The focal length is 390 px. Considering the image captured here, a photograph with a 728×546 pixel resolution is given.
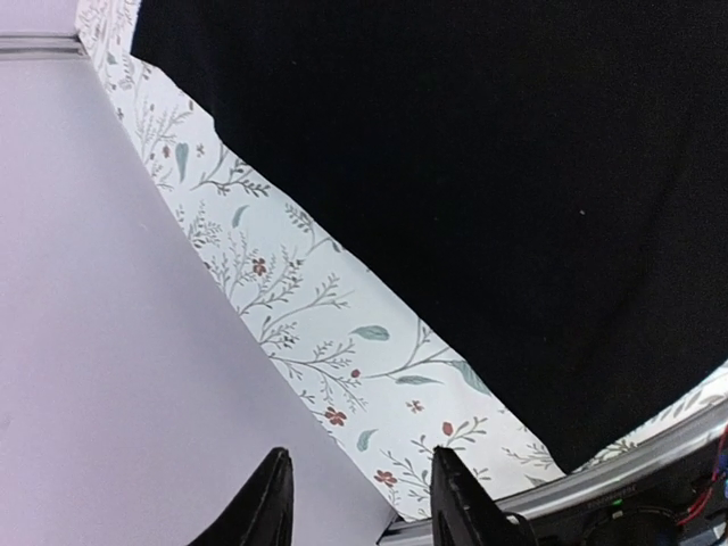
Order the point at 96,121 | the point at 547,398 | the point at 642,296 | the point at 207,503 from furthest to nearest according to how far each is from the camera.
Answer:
1. the point at 96,121
2. the point at 207,503
3. the point at 547,398
4. the point at 642,296

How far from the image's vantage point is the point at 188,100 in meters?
0.26

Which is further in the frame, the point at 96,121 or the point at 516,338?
the point at 96,121

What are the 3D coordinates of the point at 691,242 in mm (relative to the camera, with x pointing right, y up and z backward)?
(150, 11, -131)

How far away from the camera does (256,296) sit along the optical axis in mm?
278

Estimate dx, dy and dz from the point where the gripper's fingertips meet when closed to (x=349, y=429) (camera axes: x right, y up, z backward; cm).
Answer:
(-0.8, -6.7, -17.5)

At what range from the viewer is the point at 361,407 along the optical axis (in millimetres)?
257

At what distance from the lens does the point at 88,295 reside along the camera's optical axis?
261 millimetres

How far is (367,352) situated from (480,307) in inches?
3.17

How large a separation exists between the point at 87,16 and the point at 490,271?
529 mm

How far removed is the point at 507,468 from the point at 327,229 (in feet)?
0.62

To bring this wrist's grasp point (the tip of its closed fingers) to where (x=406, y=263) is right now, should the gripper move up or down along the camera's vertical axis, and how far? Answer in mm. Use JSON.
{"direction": "up", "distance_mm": 54}

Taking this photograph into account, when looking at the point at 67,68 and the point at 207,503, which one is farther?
the point at 67,68

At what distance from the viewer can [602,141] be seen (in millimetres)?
143

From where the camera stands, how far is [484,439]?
21.5cm

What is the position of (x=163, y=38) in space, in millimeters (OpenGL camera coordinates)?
(-165, 192, -256)

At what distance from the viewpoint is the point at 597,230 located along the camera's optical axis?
0.15m

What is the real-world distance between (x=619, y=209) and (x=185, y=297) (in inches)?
12.53

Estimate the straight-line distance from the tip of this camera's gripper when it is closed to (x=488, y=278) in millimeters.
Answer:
124

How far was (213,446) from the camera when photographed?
254 millimetres

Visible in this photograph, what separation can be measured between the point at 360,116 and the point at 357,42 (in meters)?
0.04

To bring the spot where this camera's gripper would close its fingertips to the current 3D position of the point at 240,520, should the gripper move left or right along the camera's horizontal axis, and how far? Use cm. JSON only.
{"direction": "left", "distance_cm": 2.3}

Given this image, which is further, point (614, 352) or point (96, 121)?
point (96, 121)

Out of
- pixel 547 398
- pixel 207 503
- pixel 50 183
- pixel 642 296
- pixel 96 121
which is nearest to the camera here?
pixel 642 296

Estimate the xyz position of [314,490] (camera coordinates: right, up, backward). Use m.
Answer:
(-0.037, -0.179, -0.274)

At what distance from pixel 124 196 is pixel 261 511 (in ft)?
1.18

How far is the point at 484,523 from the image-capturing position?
5.8 centimetres
